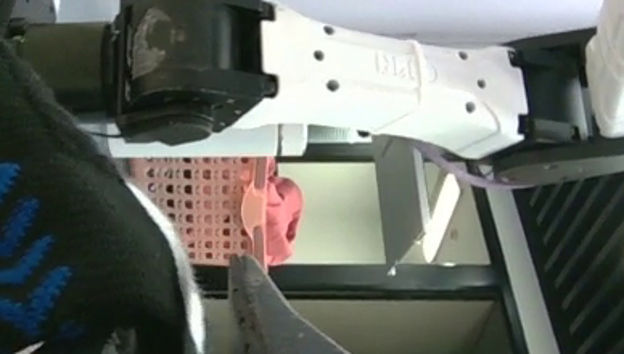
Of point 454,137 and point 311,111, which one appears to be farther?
point 454,137

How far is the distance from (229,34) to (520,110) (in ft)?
0.67

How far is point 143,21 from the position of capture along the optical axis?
14.70 inches

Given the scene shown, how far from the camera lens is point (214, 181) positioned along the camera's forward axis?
847 millimetres

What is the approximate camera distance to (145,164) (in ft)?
2.73

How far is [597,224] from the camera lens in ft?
12.82

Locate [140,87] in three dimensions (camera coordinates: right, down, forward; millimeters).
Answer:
(-94, -48, 368)

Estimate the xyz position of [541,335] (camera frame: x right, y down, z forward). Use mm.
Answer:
(1286, 913, 4270)

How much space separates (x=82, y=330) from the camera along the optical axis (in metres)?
0.10

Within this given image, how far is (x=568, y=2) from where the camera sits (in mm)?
814

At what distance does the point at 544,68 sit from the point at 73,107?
12.22 inches

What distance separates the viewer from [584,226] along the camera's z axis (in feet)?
13.11

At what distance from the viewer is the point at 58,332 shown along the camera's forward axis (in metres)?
0.10

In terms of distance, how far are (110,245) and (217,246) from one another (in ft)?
2.53

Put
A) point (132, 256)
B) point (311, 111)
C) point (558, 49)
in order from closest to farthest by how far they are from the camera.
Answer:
point (132, 256)
point (311, 111)
point (558, 49)

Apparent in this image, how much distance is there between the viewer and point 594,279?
3.92m

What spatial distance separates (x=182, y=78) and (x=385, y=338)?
4.13 meters

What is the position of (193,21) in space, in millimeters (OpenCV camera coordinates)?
(-65, -84, 371)

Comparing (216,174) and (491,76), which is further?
(216,174)

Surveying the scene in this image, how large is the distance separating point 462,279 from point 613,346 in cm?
86.2

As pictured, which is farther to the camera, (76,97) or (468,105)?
(468,105)

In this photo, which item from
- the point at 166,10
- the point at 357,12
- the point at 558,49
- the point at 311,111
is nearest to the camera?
the point at 166,10
